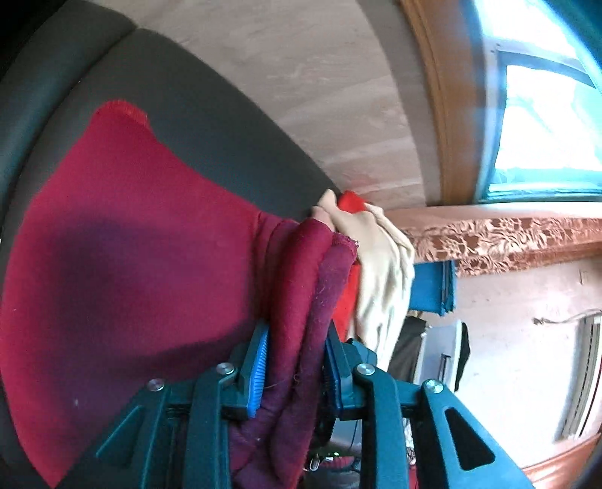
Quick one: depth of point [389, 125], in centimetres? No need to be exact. Close to 41 centimetres.
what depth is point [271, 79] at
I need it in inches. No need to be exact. I'd say 13 inches.
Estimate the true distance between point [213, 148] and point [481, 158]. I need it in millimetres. My estimate is 624 millimetres.
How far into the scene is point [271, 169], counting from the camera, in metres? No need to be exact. It's about 0.38 metres away.
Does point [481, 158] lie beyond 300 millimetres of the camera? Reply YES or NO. YES
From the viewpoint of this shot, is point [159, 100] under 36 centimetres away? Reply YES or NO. YES
